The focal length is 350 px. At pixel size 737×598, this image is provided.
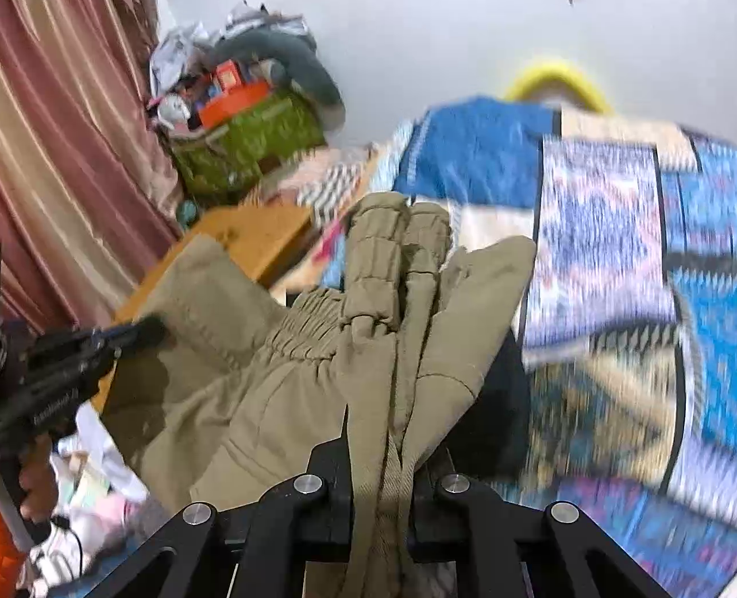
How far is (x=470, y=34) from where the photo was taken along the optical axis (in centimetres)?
91.7

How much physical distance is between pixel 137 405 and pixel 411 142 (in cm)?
50.8

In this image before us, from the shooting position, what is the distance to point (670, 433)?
5.35 inches

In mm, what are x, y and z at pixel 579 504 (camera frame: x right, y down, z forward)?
(109, 103, 135)

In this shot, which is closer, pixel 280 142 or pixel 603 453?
pixel 603 453

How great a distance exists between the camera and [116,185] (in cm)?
118.6

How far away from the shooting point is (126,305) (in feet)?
2.029

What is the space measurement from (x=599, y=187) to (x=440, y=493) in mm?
451

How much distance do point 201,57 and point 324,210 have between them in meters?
1.186

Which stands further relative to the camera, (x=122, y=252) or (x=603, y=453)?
(x=122, y=252)

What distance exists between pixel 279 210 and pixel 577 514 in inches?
27.00

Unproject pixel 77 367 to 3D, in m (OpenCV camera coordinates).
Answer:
(-0.139, 0.029, 0.124)

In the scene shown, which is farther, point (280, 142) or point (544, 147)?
point (280, 142)

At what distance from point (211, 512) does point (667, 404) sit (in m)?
0.237

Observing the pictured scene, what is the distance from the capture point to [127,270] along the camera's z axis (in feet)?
4.135

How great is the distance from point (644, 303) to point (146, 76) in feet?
6.525

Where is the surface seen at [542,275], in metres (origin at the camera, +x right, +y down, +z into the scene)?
(0.197, -0.029, 0.368)

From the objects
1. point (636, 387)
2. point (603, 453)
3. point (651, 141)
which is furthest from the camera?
point (651, 141)

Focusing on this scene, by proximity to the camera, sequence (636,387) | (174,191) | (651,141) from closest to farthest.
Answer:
(636,387)
(651,141)
(174,191)

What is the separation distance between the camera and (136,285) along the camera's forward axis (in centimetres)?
129.9

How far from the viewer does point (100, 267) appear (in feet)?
3.812

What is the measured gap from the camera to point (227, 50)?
1.083 metres

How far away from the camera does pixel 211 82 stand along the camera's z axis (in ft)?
3.973
